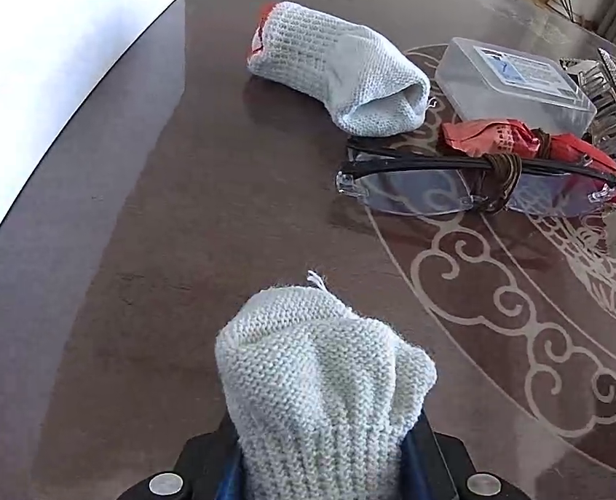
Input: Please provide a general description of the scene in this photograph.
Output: Two bundled white knitted items, resembling gloves, appear on a dark brown surface decorated with pale swirling patterns, one of them at the gripper in the foreground. Toward the upper right are a pair of glasses or goggles with dark arms, a translucent plastic box and some red material. A bright white area fills the upper left corner.
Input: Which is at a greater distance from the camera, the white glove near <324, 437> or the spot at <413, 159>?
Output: the spot at <413, 159>
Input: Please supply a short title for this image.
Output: White Knitted Items on a Patterned Table
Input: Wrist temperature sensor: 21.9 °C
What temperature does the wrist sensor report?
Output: 21.9 °C
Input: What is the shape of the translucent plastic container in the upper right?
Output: It is a rectangular box with rounded corners.
